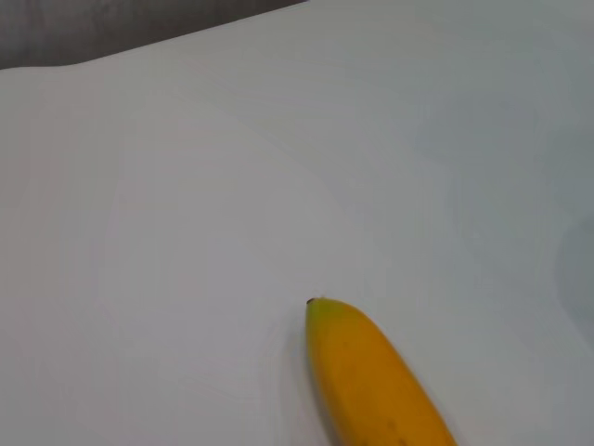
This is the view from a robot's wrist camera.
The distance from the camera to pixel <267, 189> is 304 mm.
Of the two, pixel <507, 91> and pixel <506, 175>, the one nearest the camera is pixel <506, 175>.
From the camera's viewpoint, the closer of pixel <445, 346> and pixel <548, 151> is pixel <445, 346>.
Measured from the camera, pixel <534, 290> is 258 mm away.
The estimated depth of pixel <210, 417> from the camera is 211 mm.
